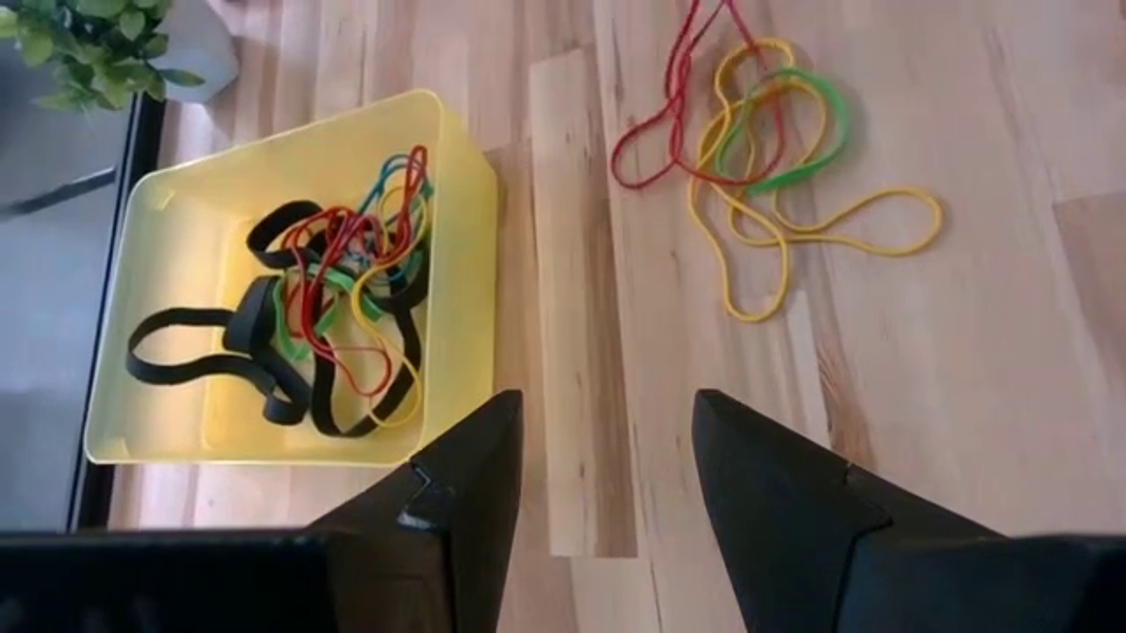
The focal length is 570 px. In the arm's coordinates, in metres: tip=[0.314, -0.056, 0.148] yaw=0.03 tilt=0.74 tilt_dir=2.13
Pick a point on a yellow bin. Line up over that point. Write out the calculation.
Yellow bin: at (201, 201)
Spot straight below the gripper: (742, 453)
Gap right in the image ≈ -0.348 m
Gap up in the image ≈ 0.177 m
Image right, in the arm's axes = (cos(yaw), sin(yaw)) = (cos(0.03), sin(0.03)) = (1.000, 0.030)
Image up, in the arm's axes = (-sin(yaw), cos(yaw)) = (-0.030, 1.000)
Move = gap right × image right + gap up × image up = -0.348 × (1.000, 0.030) + 0.177 × (-0.030, 1.000) = (-0.353, 0.167) m
Target = tip + move = (0.314, -0.056) + (-0.353, 0.167) = (-0.039, 0.111) m
Length of the move = √((-0.353)² + 0.167²) = 0.391 m
Lined up before moving (within 0.02 m)? 0.391 ≥ 0.02, so no
